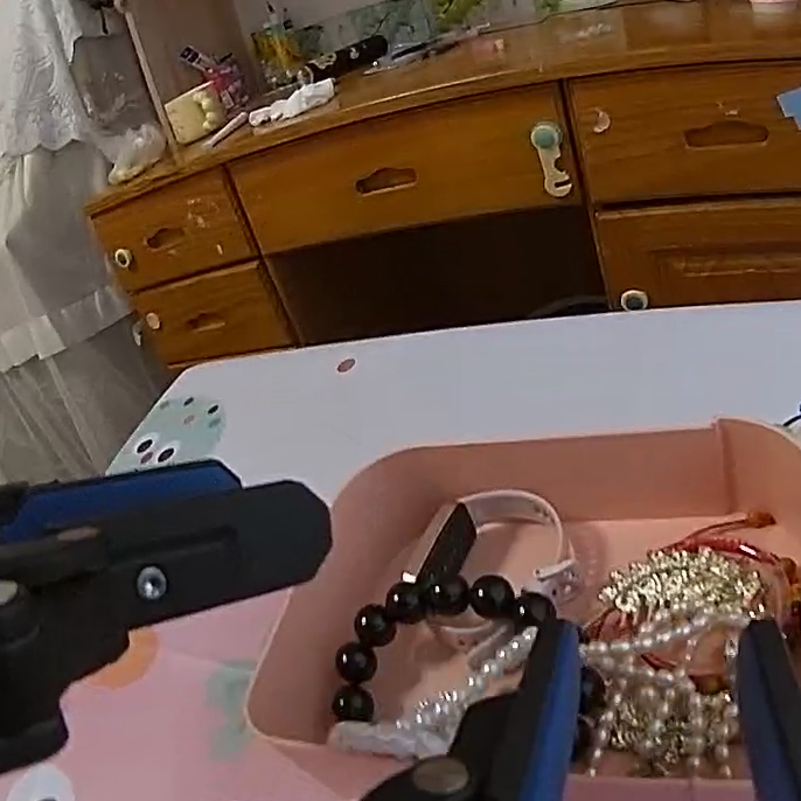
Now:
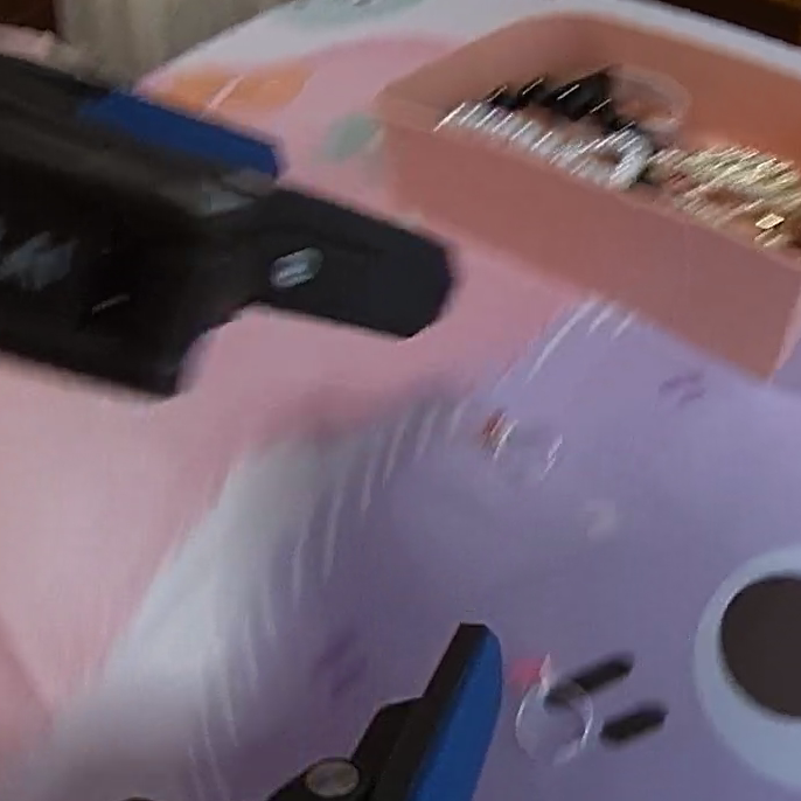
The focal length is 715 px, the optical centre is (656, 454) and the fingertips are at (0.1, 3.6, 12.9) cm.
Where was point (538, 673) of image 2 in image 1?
out of view
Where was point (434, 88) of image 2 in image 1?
[296, 664]
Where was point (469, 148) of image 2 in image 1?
[377, 754]
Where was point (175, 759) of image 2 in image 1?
out of view
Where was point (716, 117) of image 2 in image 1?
[597, 502]
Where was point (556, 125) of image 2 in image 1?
[452, 657]
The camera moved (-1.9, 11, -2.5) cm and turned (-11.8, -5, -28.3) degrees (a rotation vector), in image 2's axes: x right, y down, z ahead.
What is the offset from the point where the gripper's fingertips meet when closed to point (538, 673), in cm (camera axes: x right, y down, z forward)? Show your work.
Match in image 1: out of view, so can't triangulate
Depth by eye ≈ 16.3 cm
Right of the camera ≈ -2.8 cm
Down from the camera ≈ 5.2 cm
Offset = (right, down, depth) - fingertips = (-2.8, 5.2, 16.3) - (0.1, 3.6, 12.9) = (-2.9, 1.6, 3.4) cm
If I closed now, would that point be between the fingertips? no
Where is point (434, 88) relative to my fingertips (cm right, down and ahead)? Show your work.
Match in image 1: (296, 664)
Lens distortion: too large to triangulate
Depth by eye ≈ 25.2 cm
Right of the camera ≈ -9.0 cm
Down from the camera ≈ -14.8 cm
Offset = (right, down, depth) - fingertips = (-9.0, -14.8, 25.2) - (0.1, 3.6, 12.9) = (-9.1, -18.4, 12.3) cm
If I closed now, would that point be between the fingertips? no
